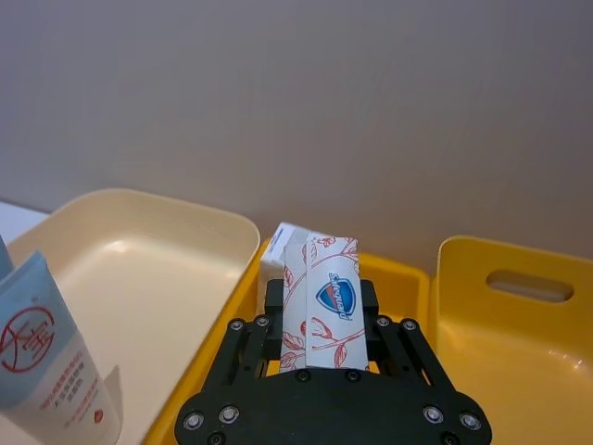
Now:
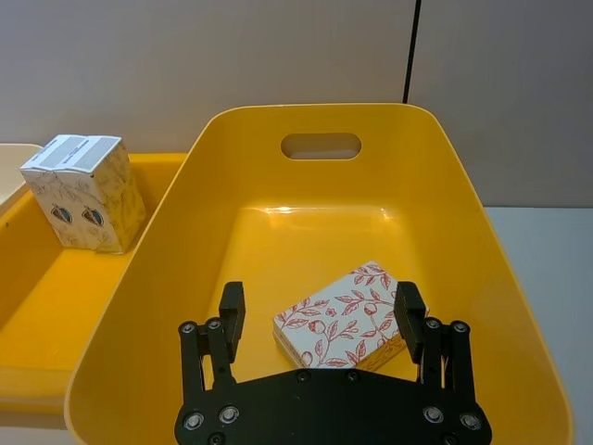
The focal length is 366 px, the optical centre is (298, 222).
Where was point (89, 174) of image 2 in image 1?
hidden
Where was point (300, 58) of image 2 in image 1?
[547, 211]
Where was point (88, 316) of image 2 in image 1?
hidden
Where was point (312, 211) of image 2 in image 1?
[495, 339]
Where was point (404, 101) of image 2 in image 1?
out of view
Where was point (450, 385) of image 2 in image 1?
on the gripper
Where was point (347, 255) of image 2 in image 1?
[544, 405]
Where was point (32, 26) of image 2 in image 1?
[298, 131]
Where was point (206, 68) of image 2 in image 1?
[445, 197]
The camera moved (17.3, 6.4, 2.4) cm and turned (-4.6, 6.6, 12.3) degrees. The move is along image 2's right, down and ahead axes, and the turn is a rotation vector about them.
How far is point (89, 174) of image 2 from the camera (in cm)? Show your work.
In image 1: hidden, so can't triangulate
Depth by eye ≈ 30.2 cm
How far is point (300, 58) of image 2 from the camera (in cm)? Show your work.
In image 1: (547, 211)
Lens distortion: small
Corrected for the turn = (547, 211) rotated by (4.6, -6.6, -12.3) degrees = (482, 138)
Parallax in x = 482 - 300 = 182 px
Pixels from centre = 482 - 298 = 184 px
Depth = (focal length × move right - pixels from centre × move ahead) / parallax = (366 × 17.3 - 184 × 2.4) / 182 = (6331.8 - 441.6) / 182 = 5890.2 / 182 = 32.4 cm
